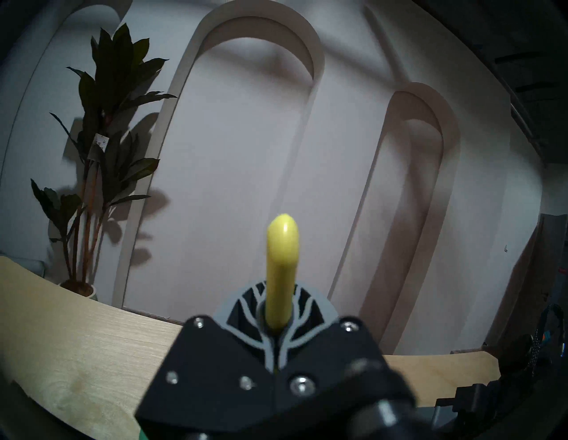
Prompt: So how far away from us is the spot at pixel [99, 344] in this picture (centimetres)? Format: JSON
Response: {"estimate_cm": 21.3}

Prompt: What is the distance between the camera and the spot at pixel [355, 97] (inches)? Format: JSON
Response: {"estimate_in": 51.4}

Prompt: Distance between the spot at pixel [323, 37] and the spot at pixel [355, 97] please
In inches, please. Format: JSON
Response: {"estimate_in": 17.2}

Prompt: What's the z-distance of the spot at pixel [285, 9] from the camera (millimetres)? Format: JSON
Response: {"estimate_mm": 1168}

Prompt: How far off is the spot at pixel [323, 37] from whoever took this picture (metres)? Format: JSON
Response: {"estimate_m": 1.218}

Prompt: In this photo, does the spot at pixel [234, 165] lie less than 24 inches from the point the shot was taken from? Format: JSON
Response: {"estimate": false}

